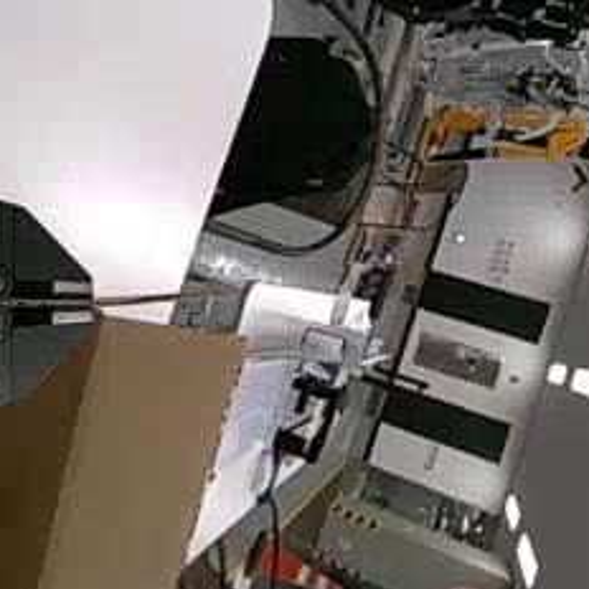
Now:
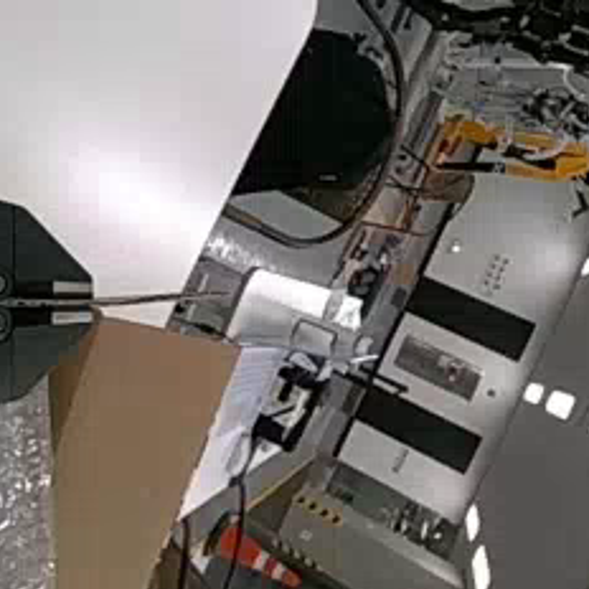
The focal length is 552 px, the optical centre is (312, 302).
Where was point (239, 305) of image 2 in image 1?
[243, 320]
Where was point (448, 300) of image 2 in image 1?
[458, 291]
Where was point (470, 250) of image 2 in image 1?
[475, 238]
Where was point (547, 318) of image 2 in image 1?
[561, 297]
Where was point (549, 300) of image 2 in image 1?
[561, 279]
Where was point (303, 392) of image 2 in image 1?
[319, 401]
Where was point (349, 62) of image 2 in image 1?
[319, 64]
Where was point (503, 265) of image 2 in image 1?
[510, 249]
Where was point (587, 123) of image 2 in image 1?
[575, 95]
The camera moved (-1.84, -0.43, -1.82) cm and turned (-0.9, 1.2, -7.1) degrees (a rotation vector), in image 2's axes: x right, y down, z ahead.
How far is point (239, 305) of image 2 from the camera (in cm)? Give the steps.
In image 1: (243, 320)
Lens distortion: small
With the camera's turn undone = (243, 320) rotated by (0.9, -1.2, 7.1) degrees = (230, 302)
Shift in x = 230 - 239 = -9 px, too small to triangulate
Depth by eye ≈ 104.9 cm
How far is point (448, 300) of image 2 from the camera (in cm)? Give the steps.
In image 1: (458, 291)
Lens distortion: small
With the camera's turn undone = (458, 291) rotated by (0.9, -1.2, 7.1) degrees = (447, 300)
Shift in x = 447 - 448 = -1 px, too small to triangulate
Depth by eye ≈ 963.5 cm
